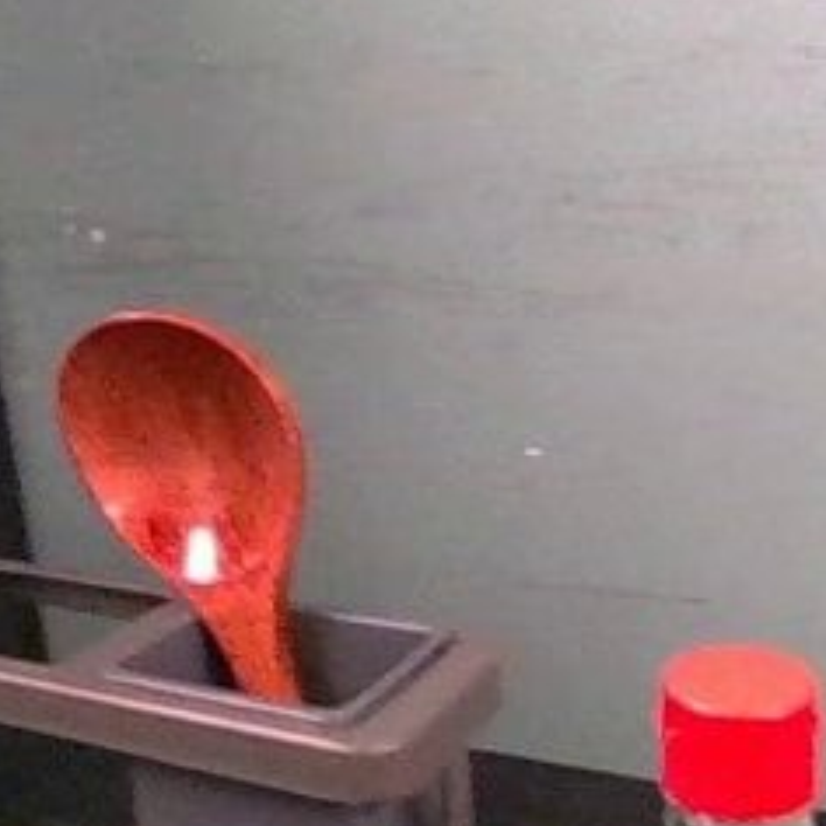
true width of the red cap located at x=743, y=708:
0.029 m.
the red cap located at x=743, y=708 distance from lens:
0.248 m.
